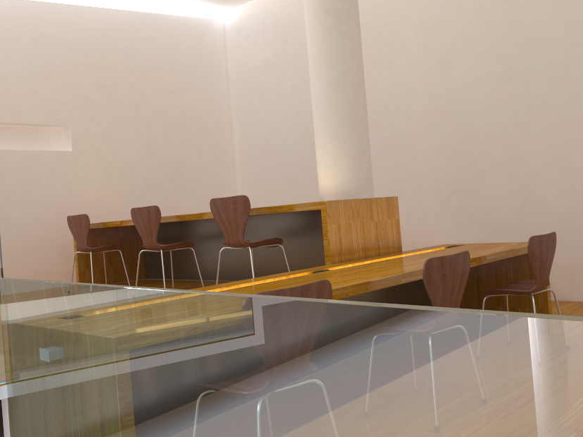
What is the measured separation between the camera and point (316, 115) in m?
4.81

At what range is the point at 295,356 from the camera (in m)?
1.12

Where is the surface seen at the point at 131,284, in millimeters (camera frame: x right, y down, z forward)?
(-1513, 627, 5942)

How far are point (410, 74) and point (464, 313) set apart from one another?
5.66 m

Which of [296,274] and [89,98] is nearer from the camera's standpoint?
[296,274]

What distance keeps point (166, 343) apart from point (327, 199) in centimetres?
340

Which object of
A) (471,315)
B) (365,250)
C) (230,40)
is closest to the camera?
(471,315)

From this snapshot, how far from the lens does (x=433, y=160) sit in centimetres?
610

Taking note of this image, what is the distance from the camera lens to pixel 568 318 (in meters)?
0.75

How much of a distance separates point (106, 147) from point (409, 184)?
325cm

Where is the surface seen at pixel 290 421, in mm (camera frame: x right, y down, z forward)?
(-2, 367, 1137)

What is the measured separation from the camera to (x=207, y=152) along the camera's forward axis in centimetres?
779

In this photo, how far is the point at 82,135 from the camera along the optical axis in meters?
6.58

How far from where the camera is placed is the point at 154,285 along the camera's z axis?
570 cm

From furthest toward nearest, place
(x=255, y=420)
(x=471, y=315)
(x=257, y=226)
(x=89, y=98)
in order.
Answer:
1. (x=89, y=98)
2. (x=257, y=226)
3. (x=255, y=420)
4. (x=471, y=315)

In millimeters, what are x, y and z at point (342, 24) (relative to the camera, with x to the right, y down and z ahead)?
(387, -1467, 4699)

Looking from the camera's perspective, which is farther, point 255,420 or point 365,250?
point 365,250

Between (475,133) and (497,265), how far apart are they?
1.84 m

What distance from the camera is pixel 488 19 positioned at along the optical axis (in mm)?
5612

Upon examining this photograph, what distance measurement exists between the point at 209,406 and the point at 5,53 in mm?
5743

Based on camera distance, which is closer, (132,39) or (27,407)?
(27,407)

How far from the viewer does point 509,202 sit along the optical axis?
5595 mm

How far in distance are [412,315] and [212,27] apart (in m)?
7.58
